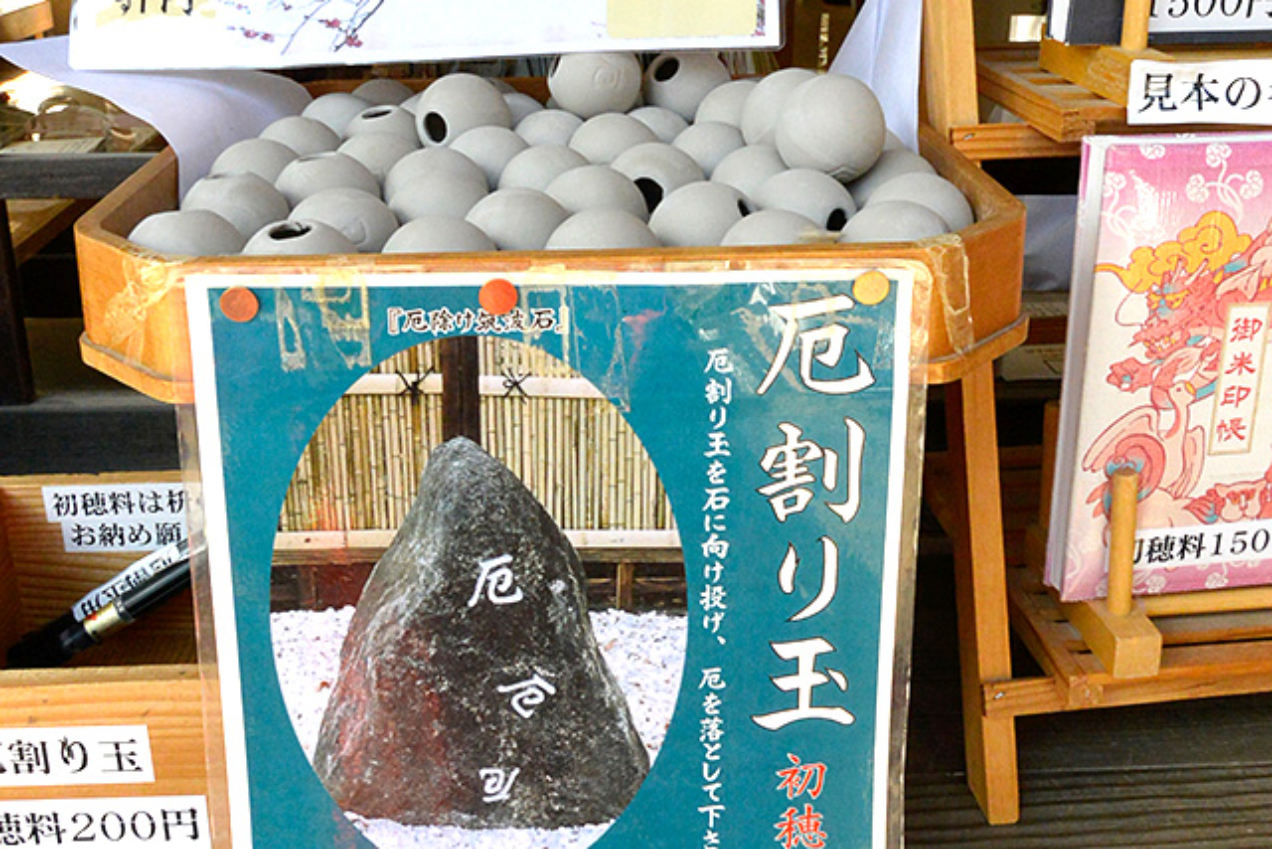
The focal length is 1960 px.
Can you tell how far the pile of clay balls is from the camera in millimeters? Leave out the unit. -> 749
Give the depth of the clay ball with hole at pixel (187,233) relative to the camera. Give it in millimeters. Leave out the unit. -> 665
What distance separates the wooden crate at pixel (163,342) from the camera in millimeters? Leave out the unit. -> 640
